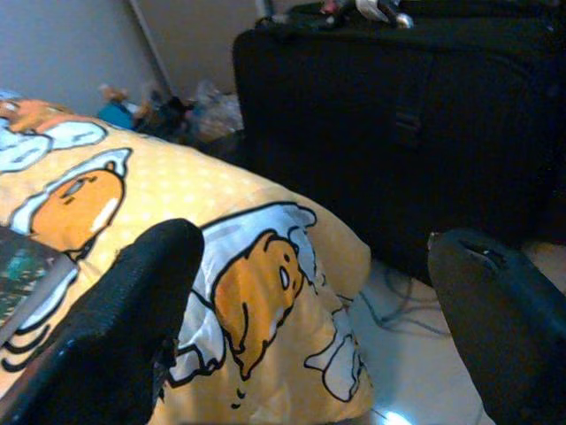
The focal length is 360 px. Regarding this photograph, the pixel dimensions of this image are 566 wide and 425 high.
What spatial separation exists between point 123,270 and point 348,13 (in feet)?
2.603

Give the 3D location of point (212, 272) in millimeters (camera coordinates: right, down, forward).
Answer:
(-72, 59, 357)

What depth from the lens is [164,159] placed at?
47.4 centimetres

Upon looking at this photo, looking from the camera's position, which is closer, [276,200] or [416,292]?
[276,200]

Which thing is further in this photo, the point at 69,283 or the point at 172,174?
the point at 172,174

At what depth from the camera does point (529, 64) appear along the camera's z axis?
488 millimetres

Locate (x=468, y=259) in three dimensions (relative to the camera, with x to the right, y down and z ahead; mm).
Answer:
(40, 10, 79)

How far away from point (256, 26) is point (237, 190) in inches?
22.61

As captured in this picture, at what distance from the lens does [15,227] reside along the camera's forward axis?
0.425 m

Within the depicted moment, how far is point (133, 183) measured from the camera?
1.446 feet

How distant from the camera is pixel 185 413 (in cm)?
31.5

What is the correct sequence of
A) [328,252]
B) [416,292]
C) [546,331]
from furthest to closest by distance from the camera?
[416,292], [328,252], [546,331]

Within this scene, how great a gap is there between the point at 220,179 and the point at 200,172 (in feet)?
0.095

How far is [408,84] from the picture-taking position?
23.48 inches

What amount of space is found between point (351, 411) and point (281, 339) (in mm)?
271

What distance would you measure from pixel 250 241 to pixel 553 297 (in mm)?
344

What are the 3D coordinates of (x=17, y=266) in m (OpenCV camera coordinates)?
(-0.277, 0.055, 0.369)

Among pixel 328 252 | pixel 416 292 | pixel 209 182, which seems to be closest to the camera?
pixel 209 182

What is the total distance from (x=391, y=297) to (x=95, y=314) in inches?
37.55

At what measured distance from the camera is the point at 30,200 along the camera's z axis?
457mm

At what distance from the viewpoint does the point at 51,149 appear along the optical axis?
0.552m

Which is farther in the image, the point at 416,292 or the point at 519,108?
the point at 416,292

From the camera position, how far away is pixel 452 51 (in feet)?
1.737
